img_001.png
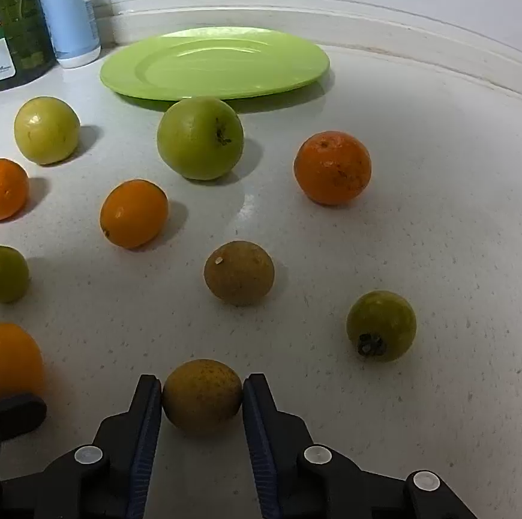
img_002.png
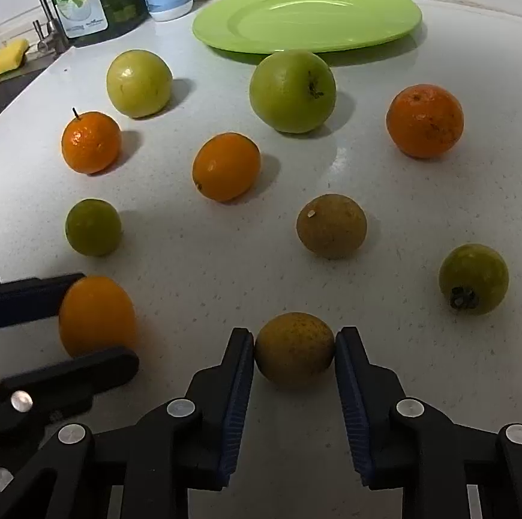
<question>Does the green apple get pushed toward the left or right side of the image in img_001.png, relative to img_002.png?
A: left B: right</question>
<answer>A: left</answer>
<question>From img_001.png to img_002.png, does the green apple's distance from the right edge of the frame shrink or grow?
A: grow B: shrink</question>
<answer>B: shrink</answer>
